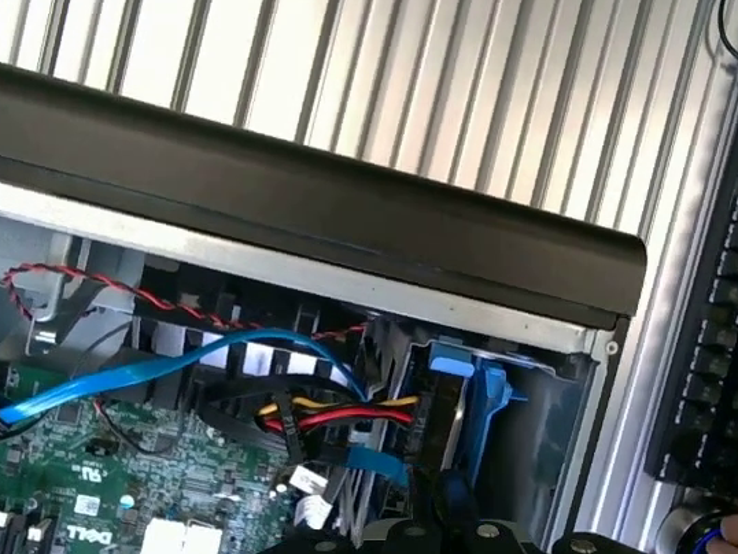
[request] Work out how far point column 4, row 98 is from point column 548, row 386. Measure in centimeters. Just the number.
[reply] 22.9
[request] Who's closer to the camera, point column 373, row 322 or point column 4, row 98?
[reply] point column 4, row 98
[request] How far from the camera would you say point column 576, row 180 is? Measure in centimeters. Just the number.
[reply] 36.2
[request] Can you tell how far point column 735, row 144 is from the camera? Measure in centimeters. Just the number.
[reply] 36.1
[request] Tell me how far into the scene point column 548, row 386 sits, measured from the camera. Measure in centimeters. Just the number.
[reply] 23.4
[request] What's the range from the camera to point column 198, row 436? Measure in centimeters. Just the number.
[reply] 33.4
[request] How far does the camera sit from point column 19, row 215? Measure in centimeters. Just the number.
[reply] 17.7
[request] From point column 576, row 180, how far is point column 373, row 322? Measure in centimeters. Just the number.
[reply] 19.8
